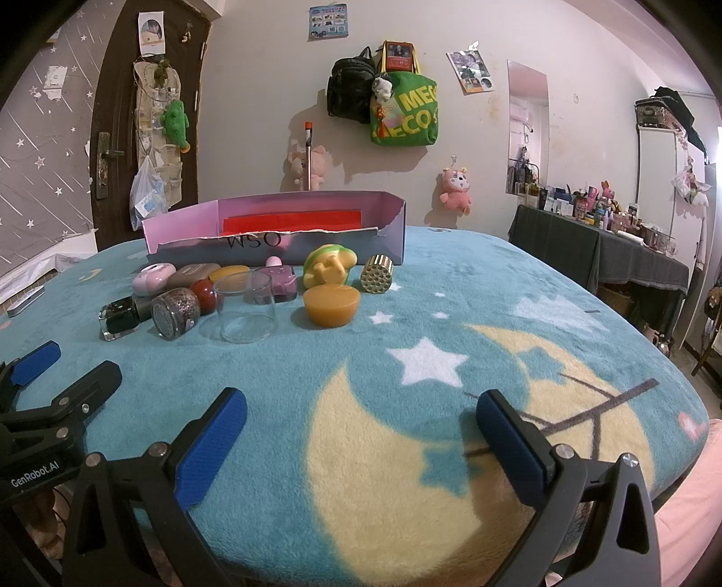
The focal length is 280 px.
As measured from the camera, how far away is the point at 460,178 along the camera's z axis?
3.954 ft

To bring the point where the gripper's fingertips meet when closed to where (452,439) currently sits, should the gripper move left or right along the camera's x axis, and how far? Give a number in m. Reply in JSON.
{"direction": "right", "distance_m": 0.035}

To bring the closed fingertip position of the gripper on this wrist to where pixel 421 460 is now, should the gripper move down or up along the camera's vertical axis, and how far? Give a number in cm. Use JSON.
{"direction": "down", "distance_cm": 1.7}

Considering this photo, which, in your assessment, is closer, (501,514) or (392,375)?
(501,514)

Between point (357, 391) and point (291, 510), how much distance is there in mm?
63

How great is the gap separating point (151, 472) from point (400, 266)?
273 mm

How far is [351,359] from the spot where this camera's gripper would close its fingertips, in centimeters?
2.1

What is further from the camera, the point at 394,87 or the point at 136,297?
the point at 394,87

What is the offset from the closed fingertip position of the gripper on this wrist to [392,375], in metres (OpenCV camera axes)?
(0.014, -0.006, 0.005)

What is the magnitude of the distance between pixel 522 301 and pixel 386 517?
0.689 ft

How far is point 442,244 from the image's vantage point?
1.276ft

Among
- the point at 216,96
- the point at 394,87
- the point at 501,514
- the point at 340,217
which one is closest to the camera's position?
the point at 501,514

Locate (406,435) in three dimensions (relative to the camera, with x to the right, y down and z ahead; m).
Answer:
(0.018, 0.048, 0.101)

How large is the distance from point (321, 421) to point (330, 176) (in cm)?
140.0

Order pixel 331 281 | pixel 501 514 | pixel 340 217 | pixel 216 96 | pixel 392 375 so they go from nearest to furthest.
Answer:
1. pixel 501 514
2. pixel 392 375
3. pixel 331 281
4. pixel 340 217
5. pixel 216 96

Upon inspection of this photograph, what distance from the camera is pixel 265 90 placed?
1035 mm

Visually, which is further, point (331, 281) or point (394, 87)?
point (394, 87)

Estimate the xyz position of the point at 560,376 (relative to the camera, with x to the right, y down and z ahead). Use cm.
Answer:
(11.3, 3.6, 12.5)

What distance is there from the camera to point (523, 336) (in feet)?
0.534

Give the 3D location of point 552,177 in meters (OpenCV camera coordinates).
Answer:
(1.153, -0.822, 1.233)

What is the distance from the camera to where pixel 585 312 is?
0.197m

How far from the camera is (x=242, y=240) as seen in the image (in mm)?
256

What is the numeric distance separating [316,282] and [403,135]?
117.7 centimetres

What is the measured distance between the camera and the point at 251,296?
149mm

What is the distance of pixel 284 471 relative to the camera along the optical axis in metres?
0.085

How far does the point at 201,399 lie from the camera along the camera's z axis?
11.1cm

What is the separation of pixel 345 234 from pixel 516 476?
242 mm
